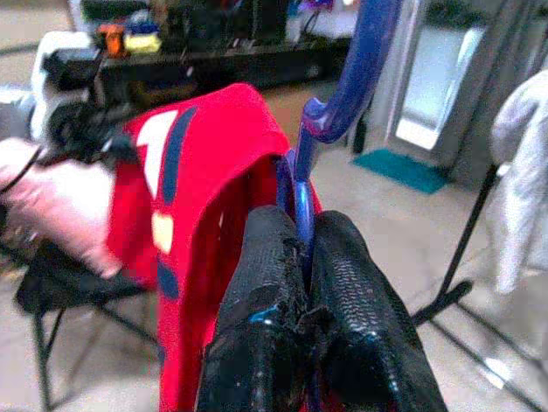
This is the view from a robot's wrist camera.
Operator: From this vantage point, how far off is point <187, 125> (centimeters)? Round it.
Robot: 25 centimeters
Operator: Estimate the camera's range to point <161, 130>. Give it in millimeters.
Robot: 274 millimeters
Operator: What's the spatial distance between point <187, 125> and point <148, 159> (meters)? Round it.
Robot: 0.05 meters
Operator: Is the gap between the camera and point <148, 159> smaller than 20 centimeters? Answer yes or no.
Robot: no
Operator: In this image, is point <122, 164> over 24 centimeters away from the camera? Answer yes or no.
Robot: yes
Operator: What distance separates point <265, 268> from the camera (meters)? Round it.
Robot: 0.07 meters
